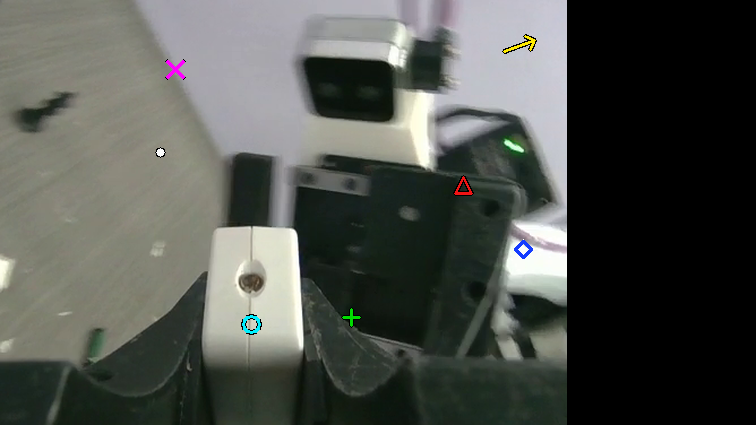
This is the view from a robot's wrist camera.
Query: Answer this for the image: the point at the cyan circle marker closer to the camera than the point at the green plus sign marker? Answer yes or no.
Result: Yes
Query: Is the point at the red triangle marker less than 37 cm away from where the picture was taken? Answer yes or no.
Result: Yes
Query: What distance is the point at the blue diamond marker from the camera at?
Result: About 39.9 cm from the camera.
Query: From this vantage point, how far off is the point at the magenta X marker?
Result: About 79.3 cm.
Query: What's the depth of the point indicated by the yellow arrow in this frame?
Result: That's 70.7 cm.
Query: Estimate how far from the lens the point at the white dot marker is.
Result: Depth: 66.4 cm.
